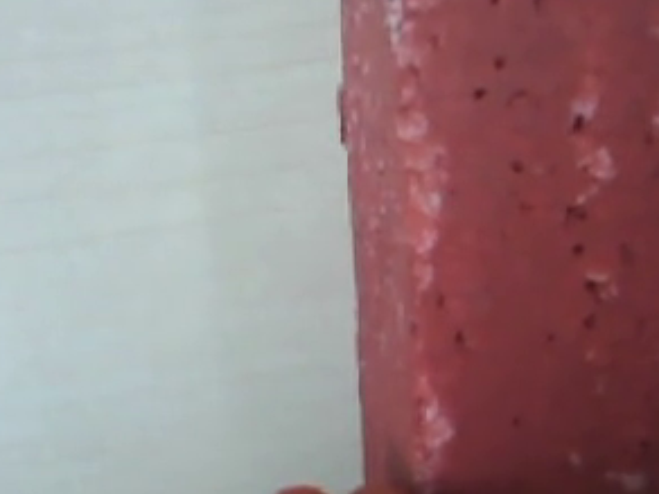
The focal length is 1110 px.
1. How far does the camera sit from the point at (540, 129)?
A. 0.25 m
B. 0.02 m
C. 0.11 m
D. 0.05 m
C. 0.11 m
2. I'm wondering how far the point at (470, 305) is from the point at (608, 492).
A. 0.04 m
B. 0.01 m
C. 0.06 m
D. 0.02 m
D. 0.02 m
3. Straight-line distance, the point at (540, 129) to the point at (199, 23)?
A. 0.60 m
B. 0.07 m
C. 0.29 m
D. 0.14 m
B. 0.07 m
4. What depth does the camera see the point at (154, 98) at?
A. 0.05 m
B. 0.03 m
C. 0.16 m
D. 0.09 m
C. 0.16 m
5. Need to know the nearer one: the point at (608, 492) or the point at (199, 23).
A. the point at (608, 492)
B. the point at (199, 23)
A. the point at (608, 492)
